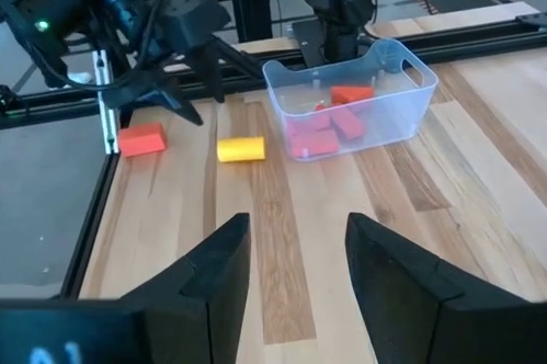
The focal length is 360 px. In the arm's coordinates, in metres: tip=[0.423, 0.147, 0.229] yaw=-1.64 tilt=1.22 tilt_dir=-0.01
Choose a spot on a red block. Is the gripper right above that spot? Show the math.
Red block: pixel (140, 139)
Where the gripper would land: below the image
Offset right in the image ≈ -0.214 m
Offset up in the image ≈ 0.328 m
Image right, in the arm's axes = (cos(yaw), sin(yaw)) = (cos(-1.64), sin(-1.64)) = (-0.069, -0.998)
Image up, in the arm's axes = (-sin(yaw), cos(yaw)) = (0.998, -0.069)
Move = offset right * image right + offset up * image up = -0.214 * (-0.069, -0.998) + 0.328 * (0.998, -0.069) = (0.342, 0.191) m
Target = tip + move = (0.423, 0.147) + (0.342, 0.191) = (0.765, 0.338) m
Length of the move = sqrt(0.342^2 + 0.191^2) = 0.392 m
Lined up (within 0.02 m)? 0.392 >= 0.02, so no
